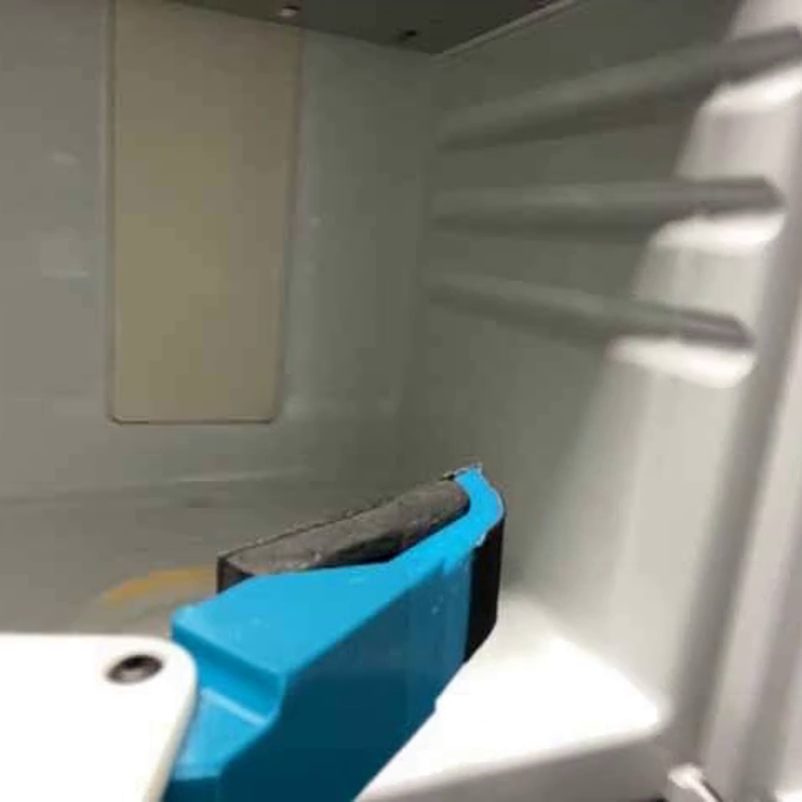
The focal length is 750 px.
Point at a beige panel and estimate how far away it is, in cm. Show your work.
Position in the image: (197, 219)
Edges: (113, 211), (292, 214)
Size in the image = √((292 − 113)² + (214 − 211)²) = 179 px
True size ≈ 10.7 cm
Depth = focal length × true size ÷ size in the image = 750 × 10.7 ÷ 179 = 44.8 cm
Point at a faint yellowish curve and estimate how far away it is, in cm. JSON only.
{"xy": [152, 585], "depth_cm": 31.7}
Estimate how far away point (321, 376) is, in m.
0.512
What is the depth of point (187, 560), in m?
0.393
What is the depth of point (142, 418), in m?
0.479
